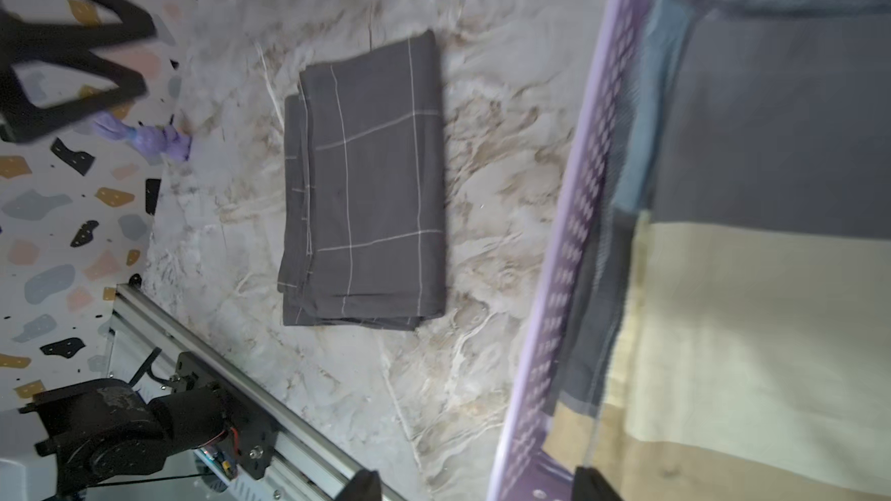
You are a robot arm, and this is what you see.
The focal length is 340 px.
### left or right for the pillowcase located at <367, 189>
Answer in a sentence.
The side of the gripper that the pillowcase located at <367, 189> is on is the left.

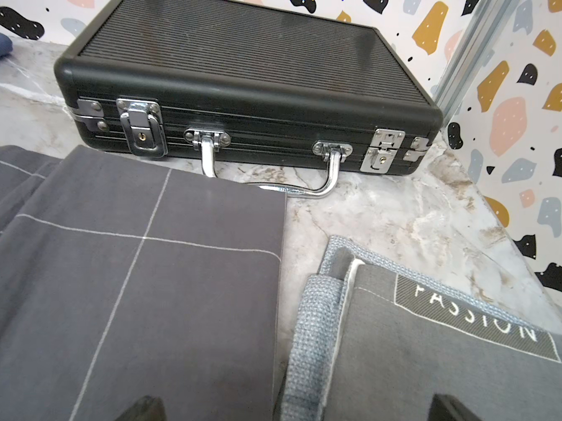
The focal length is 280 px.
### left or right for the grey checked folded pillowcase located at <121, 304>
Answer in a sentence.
The side of the gripper that the grey checked folded pillowcase located at <121, 304> is on is the left.

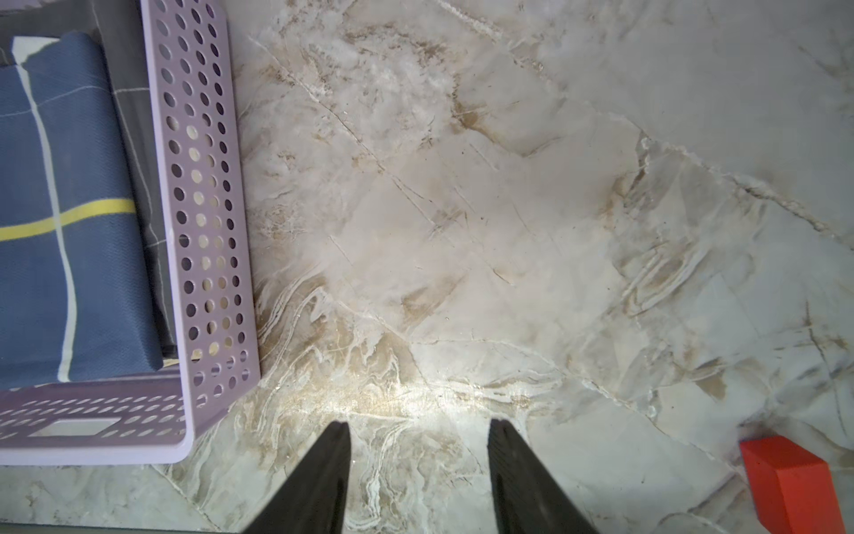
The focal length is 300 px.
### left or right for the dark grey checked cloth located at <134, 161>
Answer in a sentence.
The side of the gripper that the dark grey checked cloth located at <134, 161> is on is the left.

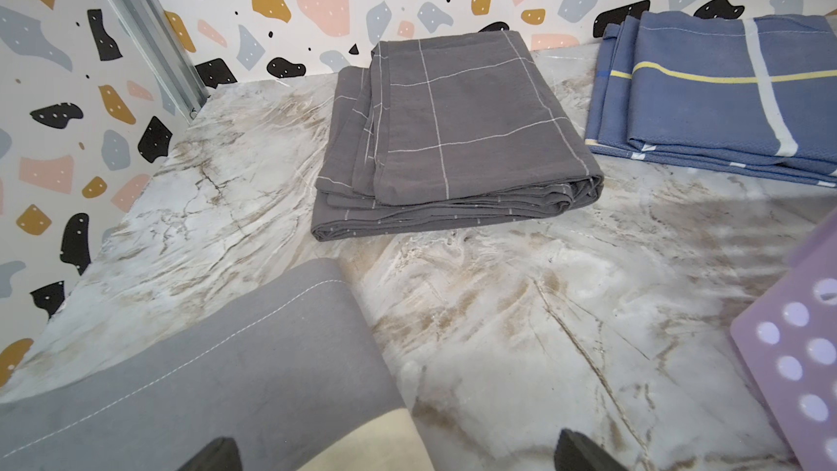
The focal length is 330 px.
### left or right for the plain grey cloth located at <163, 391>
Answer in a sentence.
The side of the gripper that the plain grey cloth located at <163, 391> is on is the left.

